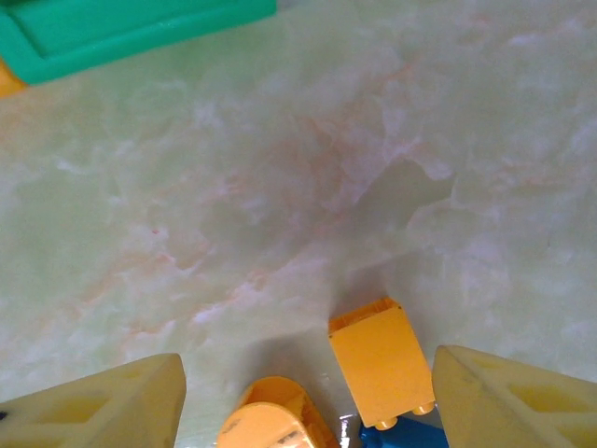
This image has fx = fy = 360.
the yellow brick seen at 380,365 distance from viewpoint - 0.14 meters
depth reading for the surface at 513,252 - 0.17 meters
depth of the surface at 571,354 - 0.16 meters
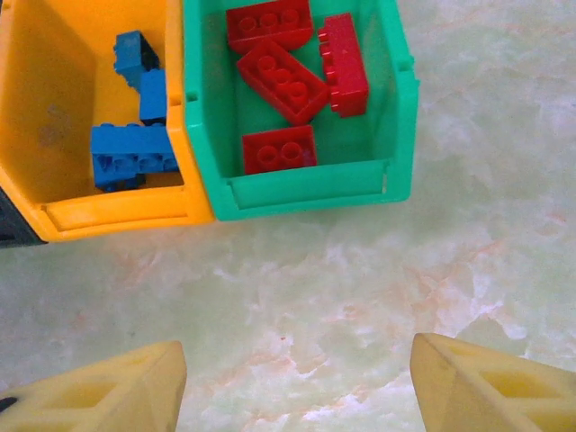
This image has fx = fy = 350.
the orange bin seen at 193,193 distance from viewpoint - 0.21 meters
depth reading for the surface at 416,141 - 0.25 meters
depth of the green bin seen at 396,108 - 0.18 meters
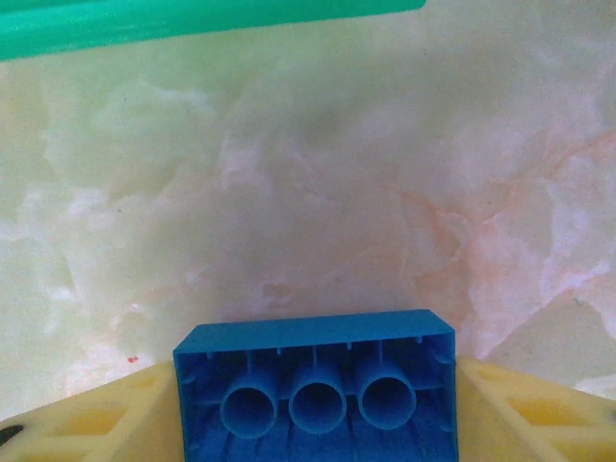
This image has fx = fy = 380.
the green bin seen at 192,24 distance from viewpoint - 0.08 meters
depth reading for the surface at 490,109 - 0.10 meters
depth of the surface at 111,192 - 0.11 meters
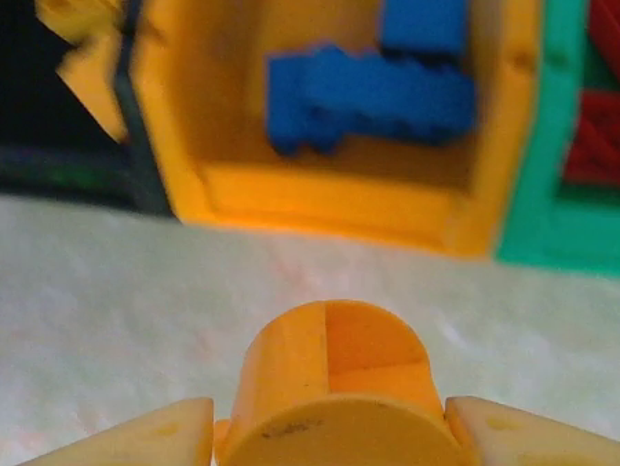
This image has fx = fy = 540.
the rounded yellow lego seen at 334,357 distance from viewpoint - 0.09 meters
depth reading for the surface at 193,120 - 0.19 meters
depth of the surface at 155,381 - 0.24 meters
